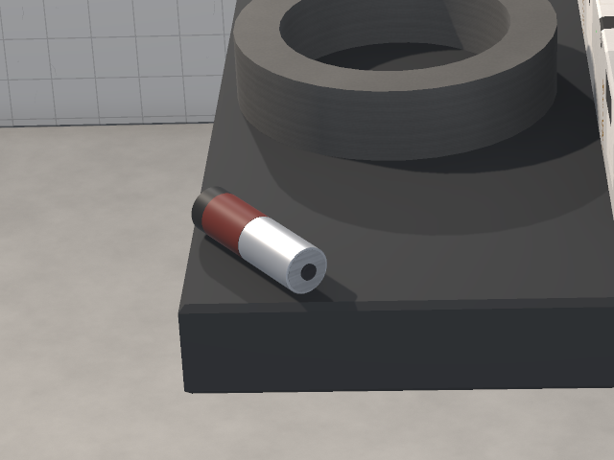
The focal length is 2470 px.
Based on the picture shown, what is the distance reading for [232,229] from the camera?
2.354 ft

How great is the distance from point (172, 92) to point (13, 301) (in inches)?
16.04

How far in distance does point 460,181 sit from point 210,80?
1970mm

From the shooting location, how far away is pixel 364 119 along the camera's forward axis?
0.771 meters

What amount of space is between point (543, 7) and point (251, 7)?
9.7cm

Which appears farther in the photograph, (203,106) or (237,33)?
(203,106)

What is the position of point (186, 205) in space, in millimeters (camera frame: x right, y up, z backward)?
(-125, 25, -2577)

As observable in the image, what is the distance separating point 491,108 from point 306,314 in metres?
0.115

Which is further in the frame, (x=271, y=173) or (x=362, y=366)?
(x=271, y=173)

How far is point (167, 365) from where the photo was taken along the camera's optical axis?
2.296 m

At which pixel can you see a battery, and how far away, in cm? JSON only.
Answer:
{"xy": [259, 240], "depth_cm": 70.8}

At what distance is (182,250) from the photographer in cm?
249.1

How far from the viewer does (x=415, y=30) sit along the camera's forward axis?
2.798 ft

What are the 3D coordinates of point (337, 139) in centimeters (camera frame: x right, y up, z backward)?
(0.9, 2.8, -77.7)

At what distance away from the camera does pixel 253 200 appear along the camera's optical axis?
0.756 metres

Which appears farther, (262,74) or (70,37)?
(70,37)

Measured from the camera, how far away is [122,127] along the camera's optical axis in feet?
9.018

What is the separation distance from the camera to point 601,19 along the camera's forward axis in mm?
771
